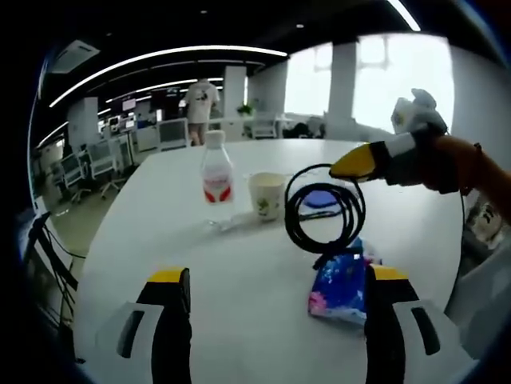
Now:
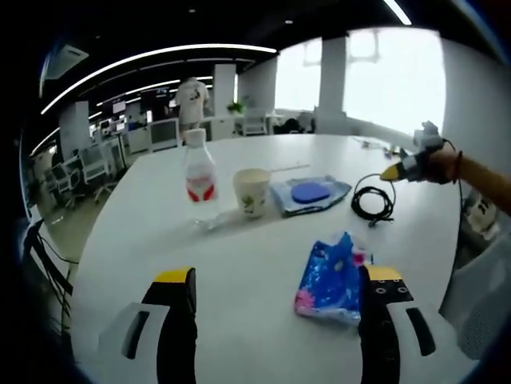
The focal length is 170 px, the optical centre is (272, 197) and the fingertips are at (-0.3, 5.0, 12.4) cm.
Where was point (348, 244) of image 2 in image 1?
[359, 249]
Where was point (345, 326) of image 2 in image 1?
[356, 327]
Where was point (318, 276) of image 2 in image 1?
[331, 278]
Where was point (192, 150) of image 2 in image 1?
[211, 151]
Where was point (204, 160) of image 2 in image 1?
[223, 162]
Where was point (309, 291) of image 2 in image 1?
[322, 293]
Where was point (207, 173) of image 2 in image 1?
[225, 175]
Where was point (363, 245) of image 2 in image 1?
[374, 250]
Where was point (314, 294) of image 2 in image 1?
[327, 296]
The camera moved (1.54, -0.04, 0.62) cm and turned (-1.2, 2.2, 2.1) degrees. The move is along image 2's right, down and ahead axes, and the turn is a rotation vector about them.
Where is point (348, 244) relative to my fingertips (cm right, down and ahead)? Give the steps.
In image 1: (359, 249)
Lens distortion: too large to triangulate
Estimated depth: about 22.7 cm
Right of the camera: about 11.3 cm
Down from the camera: about 7.0 cm
From the fingertips = (right, down, depth) - fingertips = (11.3, 7.0, 22.7) - (-0.3, 5.0, 12.4) = (11.6, 2.0, 10.3) cm
Would the fingertips close on that exact spot? no
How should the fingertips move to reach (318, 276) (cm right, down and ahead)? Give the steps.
In image 1: (331, 278)
Lens distortion: too large to triangulate
Estimated depth: about 20.9 cm
Right of the camera: about 6.4 cm
Down from the camera: about 10.9 cm
From the fingertips = (right, down, depth) - fingertips = (6.4, 10.9, 20.9) - (-0.3, 5.0, 12.4) = (6.7, 5.9, 8.5) cm
Would the fingertips close on that exact spot? no
